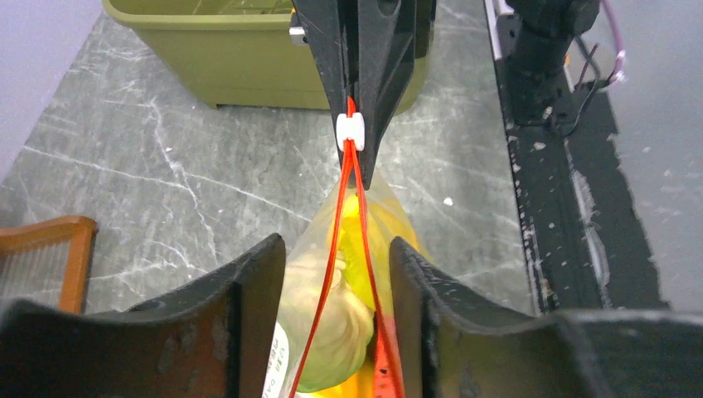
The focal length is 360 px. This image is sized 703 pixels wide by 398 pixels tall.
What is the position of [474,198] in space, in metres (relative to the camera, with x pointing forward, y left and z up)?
(0.402, -0.139, 0.003)

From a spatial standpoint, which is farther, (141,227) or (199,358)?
(141,227)

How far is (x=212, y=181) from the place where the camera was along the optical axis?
0.464 meters

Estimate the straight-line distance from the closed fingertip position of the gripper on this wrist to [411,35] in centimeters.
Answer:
10.8

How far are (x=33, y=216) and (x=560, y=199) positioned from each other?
665mm

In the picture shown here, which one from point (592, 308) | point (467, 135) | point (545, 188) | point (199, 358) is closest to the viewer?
point (199, 358)

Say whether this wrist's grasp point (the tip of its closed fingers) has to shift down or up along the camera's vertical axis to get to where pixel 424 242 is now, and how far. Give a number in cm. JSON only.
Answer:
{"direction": "down", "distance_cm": 2.7}

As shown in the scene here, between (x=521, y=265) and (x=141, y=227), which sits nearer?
(x=521, y=265)

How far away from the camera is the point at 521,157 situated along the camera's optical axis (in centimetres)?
41.5

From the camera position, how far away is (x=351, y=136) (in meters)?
0.156

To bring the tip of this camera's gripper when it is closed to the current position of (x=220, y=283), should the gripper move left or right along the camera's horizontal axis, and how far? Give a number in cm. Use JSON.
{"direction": "left", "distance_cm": 2.7}

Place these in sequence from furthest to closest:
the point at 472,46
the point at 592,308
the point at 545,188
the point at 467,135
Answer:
the point at 472,46 → the point at 467,135 → the point at 545,188 → the point at 592,308

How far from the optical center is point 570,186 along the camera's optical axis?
1.279 feet

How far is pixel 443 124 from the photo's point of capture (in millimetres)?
453

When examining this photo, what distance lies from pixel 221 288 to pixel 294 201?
0.347 meters

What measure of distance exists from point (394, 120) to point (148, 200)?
0.337m

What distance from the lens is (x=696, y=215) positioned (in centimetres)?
35.5

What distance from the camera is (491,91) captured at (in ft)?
1.530

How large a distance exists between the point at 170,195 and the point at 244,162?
10.6 cm

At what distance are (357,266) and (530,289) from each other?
0.664ft

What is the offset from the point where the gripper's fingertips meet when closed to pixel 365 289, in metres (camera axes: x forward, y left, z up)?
(0.102, -0.016, -0.045)

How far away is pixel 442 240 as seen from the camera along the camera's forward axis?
0.385 meters

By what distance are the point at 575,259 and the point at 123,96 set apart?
0.664 meters

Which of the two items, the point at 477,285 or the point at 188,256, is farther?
the point at 188,256

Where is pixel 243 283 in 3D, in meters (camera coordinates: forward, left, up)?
(0.096, 0.029, -0.022)

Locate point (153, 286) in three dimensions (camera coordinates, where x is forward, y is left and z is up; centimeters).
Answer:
(40.9, 22.7, -9.8)

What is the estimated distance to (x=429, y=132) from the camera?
1.480ft
